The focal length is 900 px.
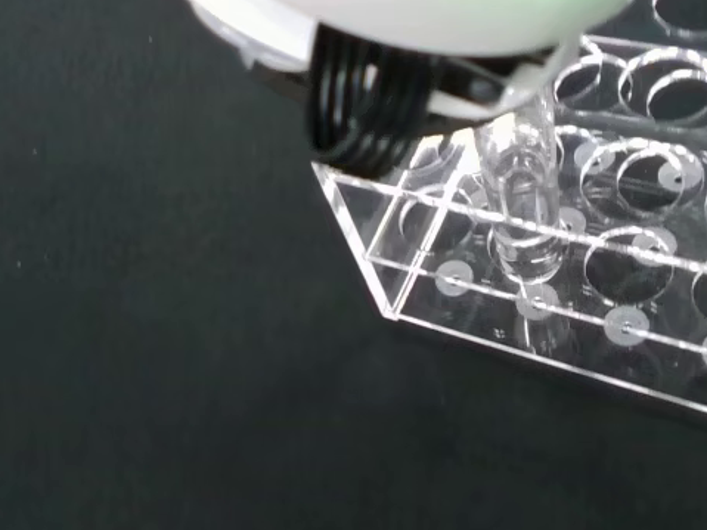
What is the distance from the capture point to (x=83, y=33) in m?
0.350

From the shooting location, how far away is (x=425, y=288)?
0.258m

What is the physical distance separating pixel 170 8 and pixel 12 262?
11.5cm

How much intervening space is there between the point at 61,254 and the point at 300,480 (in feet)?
0.387

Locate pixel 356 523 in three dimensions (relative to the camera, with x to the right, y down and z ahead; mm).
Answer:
(1, 66, 232)

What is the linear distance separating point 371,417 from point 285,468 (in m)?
0.027

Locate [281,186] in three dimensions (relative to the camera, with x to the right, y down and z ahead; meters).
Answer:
(-0.023, -0.025, 0.290)

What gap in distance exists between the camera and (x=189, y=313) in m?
0.275

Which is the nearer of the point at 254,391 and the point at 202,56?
the point at 254,391

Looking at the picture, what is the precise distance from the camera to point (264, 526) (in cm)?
23.7

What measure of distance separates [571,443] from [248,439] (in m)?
0.087

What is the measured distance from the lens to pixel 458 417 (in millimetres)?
239

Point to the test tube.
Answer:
(524, 200)

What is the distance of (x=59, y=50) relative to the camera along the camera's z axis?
348 millimetres

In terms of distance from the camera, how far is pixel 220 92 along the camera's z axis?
1.039 feet

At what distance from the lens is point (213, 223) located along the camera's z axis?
0.290 m

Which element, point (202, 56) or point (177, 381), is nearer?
point (177, 381)

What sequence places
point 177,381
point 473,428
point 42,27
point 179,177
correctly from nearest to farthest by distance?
point 473,428 → point 177,381 → point 179,177 → point 42,27
